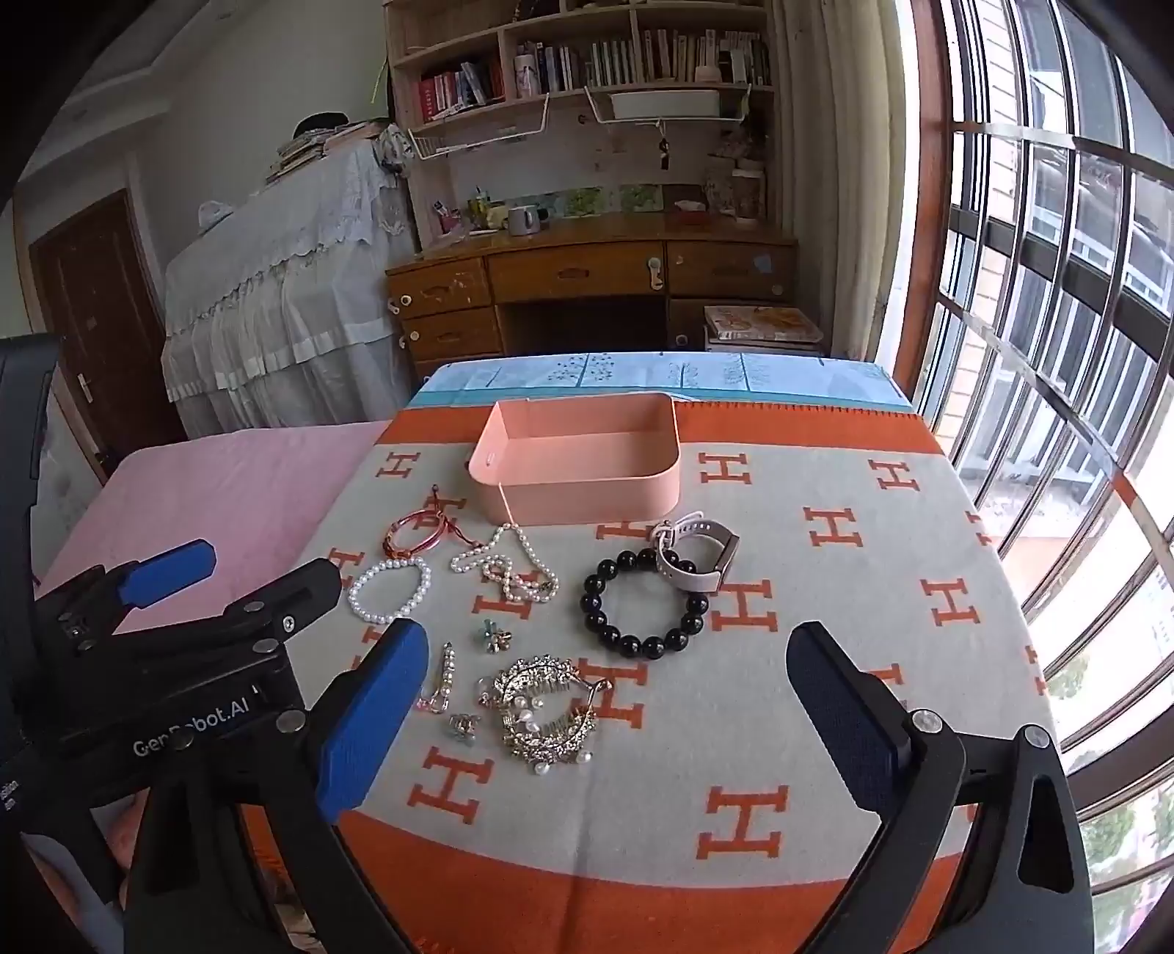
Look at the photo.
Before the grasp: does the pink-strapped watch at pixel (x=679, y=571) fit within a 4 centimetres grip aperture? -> no
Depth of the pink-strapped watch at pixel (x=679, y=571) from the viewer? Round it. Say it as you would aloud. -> thirty centimetres
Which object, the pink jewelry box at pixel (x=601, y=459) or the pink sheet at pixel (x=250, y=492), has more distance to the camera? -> the pink sheet
